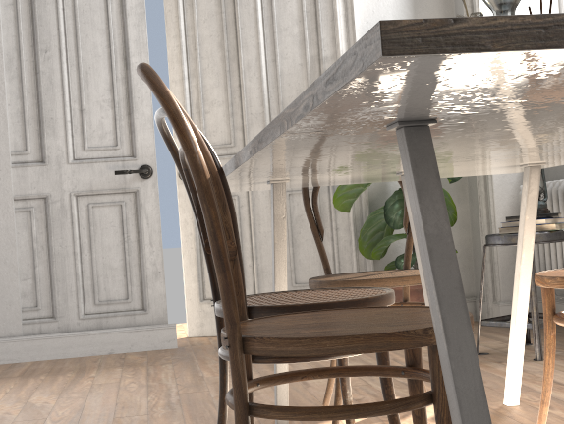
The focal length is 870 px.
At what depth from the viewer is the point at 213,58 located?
5.23m

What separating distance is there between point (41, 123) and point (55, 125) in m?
0.08

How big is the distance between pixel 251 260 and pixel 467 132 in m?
3.83

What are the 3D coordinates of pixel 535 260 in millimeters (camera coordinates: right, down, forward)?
(1305, 248, 4496)

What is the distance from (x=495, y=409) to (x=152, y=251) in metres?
2.54

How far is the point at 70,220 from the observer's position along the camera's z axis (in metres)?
4.77

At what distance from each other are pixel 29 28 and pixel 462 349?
4223 millimetres

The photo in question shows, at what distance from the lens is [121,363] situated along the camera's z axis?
4361 mm

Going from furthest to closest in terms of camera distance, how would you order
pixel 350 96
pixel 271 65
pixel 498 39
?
pixel 271 65, pixel 350 96, pixel 498 39

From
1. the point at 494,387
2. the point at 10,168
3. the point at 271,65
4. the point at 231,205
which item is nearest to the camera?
the point at 231,205

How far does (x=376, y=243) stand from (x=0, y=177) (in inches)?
82.4

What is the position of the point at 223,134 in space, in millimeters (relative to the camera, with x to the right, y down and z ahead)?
(-351, -465, 5218)

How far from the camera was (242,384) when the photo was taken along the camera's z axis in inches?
54.6

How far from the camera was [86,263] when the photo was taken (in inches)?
189

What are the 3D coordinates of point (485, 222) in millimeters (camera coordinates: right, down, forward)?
(1125, 60, 4827)

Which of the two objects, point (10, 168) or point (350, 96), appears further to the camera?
point (10, 168)

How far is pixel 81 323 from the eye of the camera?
188 inches

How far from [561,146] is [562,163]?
2.61 ft

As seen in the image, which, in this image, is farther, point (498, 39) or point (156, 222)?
point (156, 222)

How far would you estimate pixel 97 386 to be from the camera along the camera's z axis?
3729 millimetres

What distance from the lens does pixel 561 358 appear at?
360cm

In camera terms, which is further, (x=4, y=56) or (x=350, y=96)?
(x=4, y=56)

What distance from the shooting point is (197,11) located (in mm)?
5260
